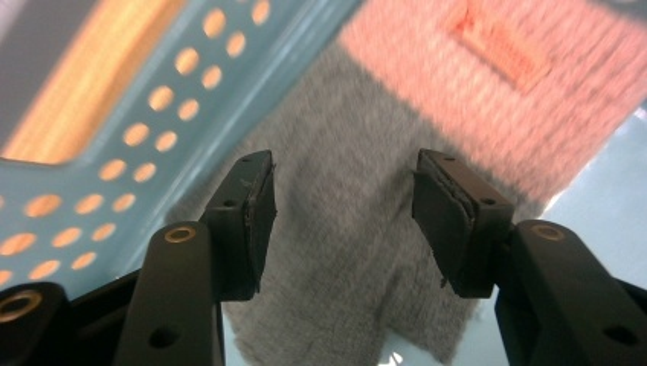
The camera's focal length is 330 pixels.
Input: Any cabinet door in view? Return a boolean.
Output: False
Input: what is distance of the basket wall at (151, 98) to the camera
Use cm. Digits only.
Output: 10.7
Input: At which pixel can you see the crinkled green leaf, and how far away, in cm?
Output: Not visible.
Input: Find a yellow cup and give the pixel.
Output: Not in this picture.
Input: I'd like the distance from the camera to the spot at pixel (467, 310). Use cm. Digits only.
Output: 12.2
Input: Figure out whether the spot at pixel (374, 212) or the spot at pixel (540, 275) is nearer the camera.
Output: spot at pixel (540, 275)
